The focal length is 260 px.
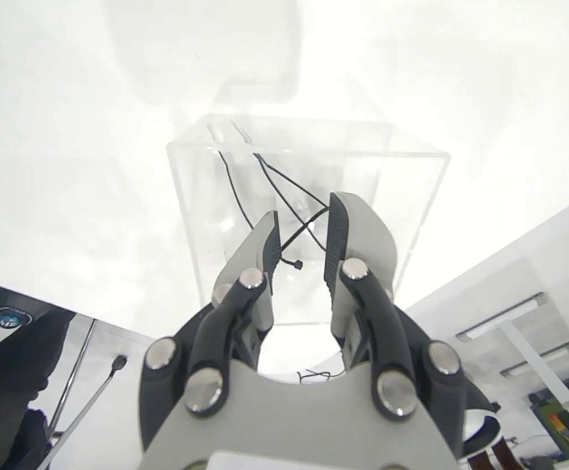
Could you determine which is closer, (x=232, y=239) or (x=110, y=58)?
(x=110, y=58)

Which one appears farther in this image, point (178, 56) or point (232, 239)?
point (232, 239)

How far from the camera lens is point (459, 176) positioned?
13.1 centimetres

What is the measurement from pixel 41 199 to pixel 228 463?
0.149m

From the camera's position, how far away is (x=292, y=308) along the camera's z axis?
192 millimetres

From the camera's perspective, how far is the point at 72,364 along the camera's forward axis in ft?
4.794

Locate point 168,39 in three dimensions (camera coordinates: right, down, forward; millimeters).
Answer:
(-44, -75, 93)

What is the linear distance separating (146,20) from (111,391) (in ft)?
6.755

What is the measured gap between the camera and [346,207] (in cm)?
10.3

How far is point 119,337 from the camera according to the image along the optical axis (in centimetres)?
133.9

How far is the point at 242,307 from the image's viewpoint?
3.18 inches

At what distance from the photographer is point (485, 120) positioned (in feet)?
0.371

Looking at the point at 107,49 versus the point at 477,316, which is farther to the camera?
the point at 477,316

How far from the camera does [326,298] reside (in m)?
0.187

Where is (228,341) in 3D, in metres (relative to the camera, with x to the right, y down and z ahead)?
(-0.015, 0.028, 0.073)

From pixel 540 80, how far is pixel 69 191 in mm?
231

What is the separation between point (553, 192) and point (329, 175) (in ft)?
0.458
